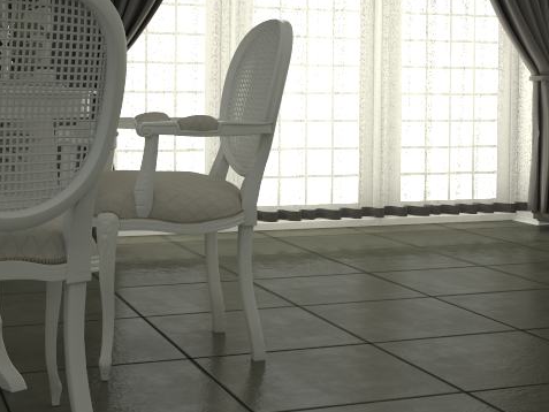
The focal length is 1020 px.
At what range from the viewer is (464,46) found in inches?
240

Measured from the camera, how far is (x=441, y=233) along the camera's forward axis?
609 centimetres

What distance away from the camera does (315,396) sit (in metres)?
2.80

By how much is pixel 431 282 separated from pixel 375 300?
497 millimetres

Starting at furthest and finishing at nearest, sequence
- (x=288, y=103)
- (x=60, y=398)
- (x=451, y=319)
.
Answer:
1. (x=288, y=103)
2. (x=451, y=319)
3. (x=60, y=398)

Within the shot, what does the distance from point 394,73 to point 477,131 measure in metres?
0.63

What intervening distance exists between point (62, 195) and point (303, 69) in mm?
3773

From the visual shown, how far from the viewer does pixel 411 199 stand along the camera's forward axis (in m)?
6.15

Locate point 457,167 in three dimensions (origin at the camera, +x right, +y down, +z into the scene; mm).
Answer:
(1103, -235, 6151)

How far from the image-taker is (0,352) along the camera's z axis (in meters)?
2.87

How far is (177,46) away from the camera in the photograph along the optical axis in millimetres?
5543

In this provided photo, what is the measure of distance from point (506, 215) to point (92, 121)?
197 inches

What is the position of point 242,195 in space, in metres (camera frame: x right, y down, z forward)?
(-0.10, -0.03, 3.11)

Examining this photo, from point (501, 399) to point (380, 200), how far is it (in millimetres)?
3251

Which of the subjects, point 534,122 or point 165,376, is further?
point 534,122

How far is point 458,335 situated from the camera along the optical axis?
3.51m

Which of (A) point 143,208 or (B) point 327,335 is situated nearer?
(A) point 143,208

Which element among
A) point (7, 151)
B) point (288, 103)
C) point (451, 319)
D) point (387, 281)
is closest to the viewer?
point (451, 319)

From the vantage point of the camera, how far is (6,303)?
396cm

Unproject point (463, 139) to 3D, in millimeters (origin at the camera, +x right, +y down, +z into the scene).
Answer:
(1159, -409, 6251)

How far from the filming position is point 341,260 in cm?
505

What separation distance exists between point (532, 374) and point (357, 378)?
52cm
